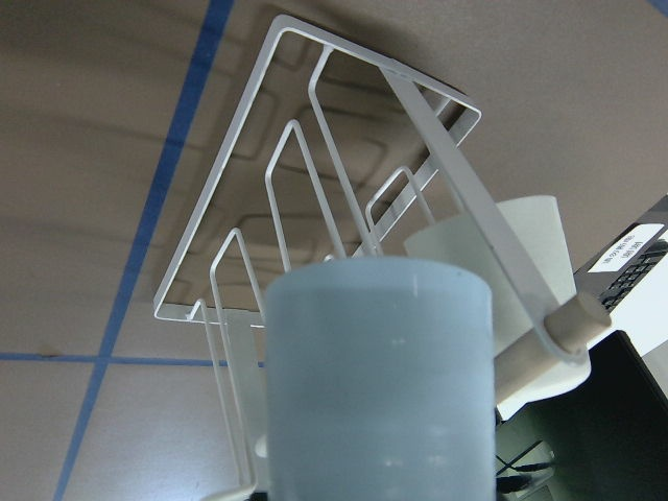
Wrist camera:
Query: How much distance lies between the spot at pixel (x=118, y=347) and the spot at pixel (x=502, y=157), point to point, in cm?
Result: About 32.5 cm.
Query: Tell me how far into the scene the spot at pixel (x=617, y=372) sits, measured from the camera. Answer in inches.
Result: Approximately 21.3 in.
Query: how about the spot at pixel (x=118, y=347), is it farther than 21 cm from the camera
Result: Yes
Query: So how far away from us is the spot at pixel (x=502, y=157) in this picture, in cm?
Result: Roughly 33.3 cm.
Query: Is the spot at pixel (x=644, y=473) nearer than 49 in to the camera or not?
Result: Yes
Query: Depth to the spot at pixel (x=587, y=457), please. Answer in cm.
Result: The camera is 57.4 cm from the spot at pixel (x=587, y=457).
